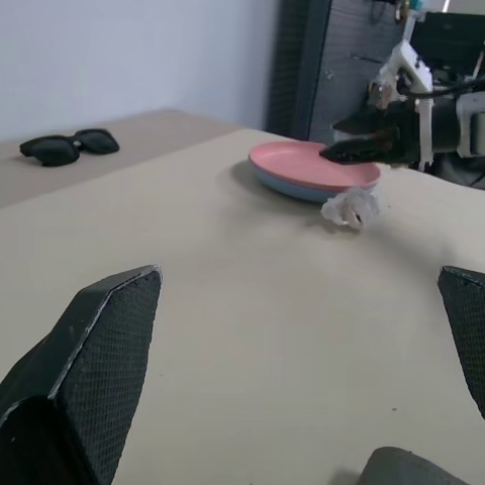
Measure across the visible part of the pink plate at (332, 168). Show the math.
True span: about 18.6 cm
Edges: (251, 153), (378, 177)
Span in pixels = sqrt((378 - 251)^2 + (177 - 153)^2) = 129 px
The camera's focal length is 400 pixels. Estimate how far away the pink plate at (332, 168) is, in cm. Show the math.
Depth = focal length * true span / span in pixels = 400 * 18.6 / 129 = 57.7 cm
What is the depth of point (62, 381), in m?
0.057
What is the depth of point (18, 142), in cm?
58.3
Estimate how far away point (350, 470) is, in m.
0.212
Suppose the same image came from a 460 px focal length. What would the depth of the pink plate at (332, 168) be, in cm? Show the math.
Depth = focal length * true span / span in pixels = 460 * 18.6 / 129 = 66.3 cm
